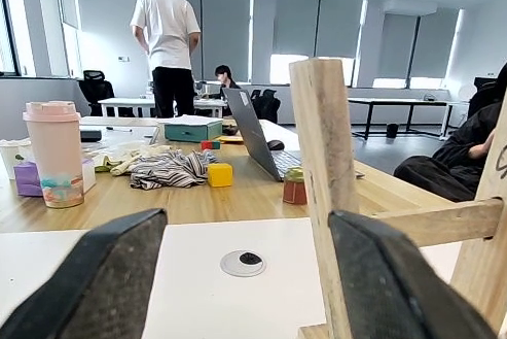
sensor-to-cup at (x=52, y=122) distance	479 mm
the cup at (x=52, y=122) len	166 mm
